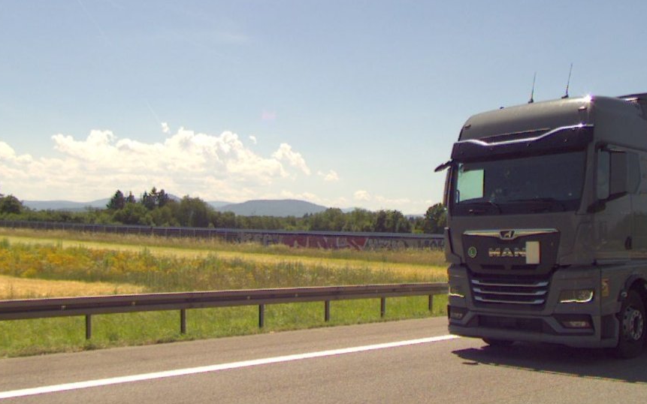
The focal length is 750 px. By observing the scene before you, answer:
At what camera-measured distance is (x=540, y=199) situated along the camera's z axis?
11084 mm

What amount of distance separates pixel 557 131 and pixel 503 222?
1.47m

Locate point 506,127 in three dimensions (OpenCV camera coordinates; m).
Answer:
(2.79, -1.09, 11.76)

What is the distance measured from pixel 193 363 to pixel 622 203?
6360 mm

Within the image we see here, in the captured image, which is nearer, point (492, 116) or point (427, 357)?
point (427, 357)

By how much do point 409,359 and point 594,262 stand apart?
112 inches

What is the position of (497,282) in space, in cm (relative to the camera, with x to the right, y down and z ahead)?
(261, 119, 1146)

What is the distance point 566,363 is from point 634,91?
442cm

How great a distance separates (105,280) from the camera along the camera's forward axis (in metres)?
25.9

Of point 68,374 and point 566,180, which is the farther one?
point 566,180

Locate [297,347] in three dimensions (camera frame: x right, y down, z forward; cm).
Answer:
(-42, 219, 1154)

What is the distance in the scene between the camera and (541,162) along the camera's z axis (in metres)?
13.4

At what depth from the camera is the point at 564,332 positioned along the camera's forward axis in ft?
34.8

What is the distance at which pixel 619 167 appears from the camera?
10683 millimetres

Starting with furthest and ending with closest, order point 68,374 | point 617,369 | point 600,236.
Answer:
point 600,236 → point 617,369 → point 68,374

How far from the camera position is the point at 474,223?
1179 centimetres

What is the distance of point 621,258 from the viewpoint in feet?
35.3

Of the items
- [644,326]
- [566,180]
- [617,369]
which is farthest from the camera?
[566,180]

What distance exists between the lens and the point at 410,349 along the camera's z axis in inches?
450

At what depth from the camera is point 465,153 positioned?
39.9 feet

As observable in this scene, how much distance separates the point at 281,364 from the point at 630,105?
6.36 m

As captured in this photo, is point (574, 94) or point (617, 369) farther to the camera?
point (574, 94)

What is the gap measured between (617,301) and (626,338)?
0.58m
